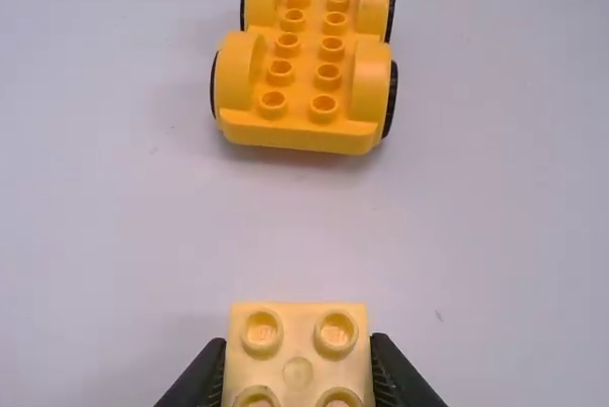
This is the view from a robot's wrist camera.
camera to the studded pale yellow block at column 296, row 373 distance pls
A rough figure will do.
9 cm.
